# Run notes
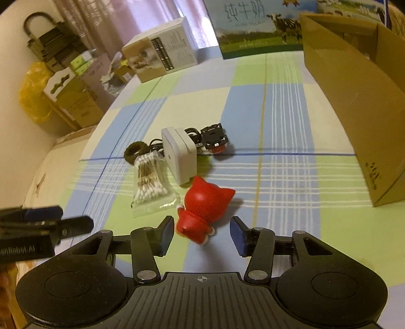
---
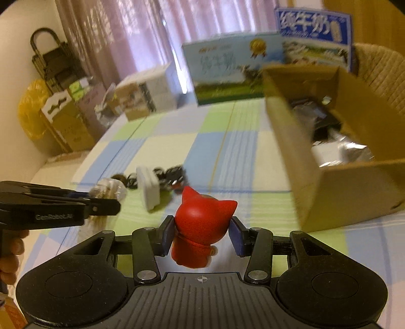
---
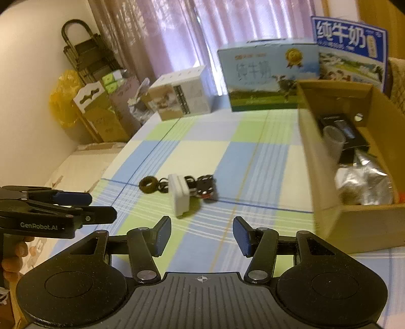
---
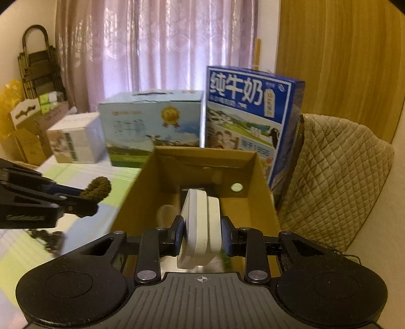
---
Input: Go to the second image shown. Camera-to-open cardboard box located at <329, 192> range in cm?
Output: 16.4
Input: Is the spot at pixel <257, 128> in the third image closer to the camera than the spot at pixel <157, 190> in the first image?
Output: No
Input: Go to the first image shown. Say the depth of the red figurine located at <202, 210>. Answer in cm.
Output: 19.0
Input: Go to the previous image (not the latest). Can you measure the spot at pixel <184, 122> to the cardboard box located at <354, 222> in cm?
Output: 54.6
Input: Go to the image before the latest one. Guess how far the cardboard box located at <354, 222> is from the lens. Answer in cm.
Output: 14.7
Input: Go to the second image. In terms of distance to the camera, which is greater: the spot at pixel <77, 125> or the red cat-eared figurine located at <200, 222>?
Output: spot at pixel <77, 125>
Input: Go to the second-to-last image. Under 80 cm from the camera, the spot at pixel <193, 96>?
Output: Yes
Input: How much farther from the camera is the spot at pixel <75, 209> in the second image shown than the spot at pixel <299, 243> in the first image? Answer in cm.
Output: 5.5
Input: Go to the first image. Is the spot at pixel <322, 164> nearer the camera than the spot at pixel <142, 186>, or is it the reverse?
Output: spot at pixel <322, 164>
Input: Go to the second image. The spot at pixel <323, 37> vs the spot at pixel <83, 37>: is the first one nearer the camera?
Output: Yes
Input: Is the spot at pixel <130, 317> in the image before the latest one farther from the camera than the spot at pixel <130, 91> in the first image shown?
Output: No
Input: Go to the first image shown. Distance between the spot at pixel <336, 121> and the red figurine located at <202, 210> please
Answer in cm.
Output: 24.3
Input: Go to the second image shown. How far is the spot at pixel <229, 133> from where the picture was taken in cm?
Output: 43.1
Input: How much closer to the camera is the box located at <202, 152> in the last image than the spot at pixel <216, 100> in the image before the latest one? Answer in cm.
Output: 27.4
